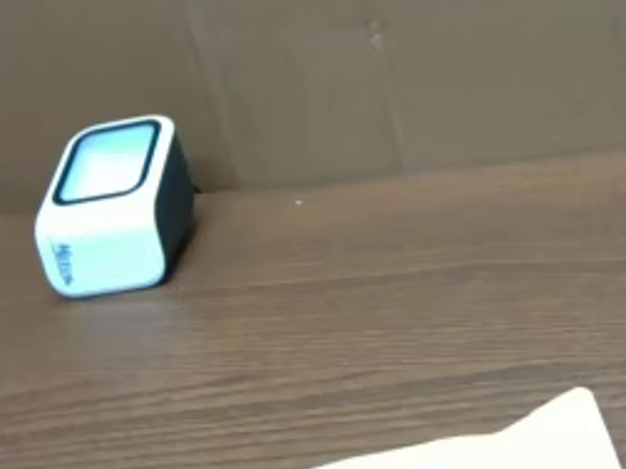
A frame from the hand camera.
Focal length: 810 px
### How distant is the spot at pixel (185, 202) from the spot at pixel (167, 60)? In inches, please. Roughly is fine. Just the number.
5

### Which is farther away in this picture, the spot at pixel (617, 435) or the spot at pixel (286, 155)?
spot at pixel (286, 155)

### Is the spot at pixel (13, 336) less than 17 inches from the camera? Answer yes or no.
no

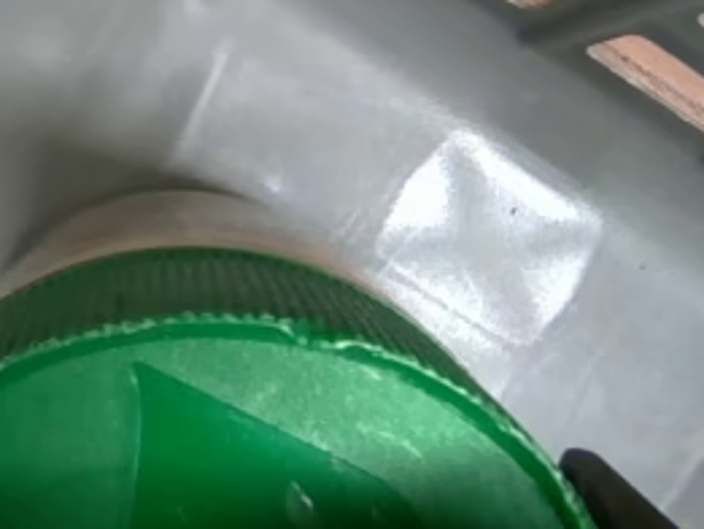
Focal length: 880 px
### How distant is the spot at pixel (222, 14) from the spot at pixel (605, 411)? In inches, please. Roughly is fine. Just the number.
4

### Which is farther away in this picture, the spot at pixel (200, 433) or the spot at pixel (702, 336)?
spot at pixel (702, 336)

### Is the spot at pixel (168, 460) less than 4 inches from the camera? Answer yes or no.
yes

